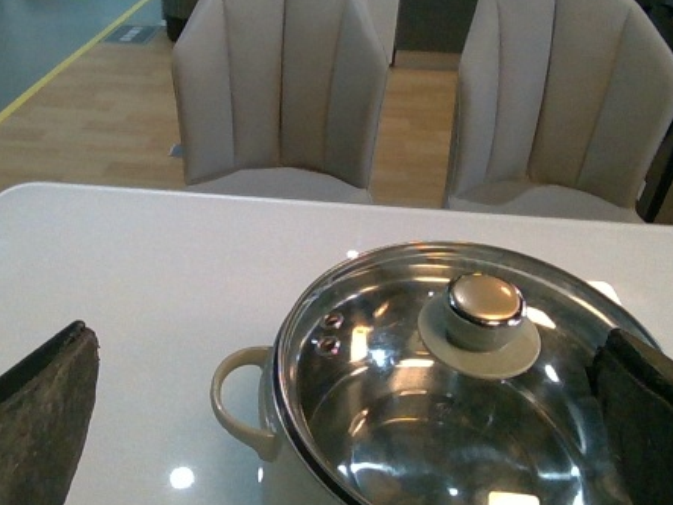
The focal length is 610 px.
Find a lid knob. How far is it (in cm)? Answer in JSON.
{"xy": [486, 308], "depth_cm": 32.5}
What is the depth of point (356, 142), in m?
1.412
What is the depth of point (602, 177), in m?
1.418
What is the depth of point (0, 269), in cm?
69.2
